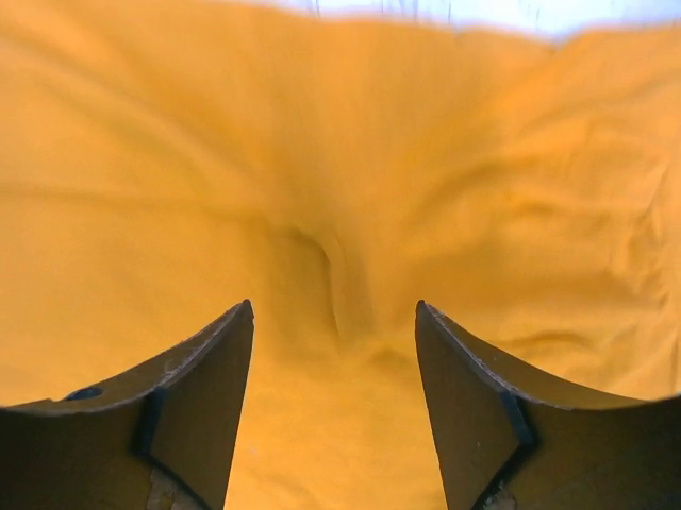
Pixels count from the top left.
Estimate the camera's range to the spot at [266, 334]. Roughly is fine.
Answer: Roughly 22 cm
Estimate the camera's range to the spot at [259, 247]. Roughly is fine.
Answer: Roughly 22 cm
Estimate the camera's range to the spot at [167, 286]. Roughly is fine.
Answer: Roughly 21 cm
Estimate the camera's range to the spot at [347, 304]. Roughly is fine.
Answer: Roughly 23 cm
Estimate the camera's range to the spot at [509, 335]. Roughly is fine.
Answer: Roughly 24 cm
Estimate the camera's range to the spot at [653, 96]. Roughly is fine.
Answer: Roughly 25 cm
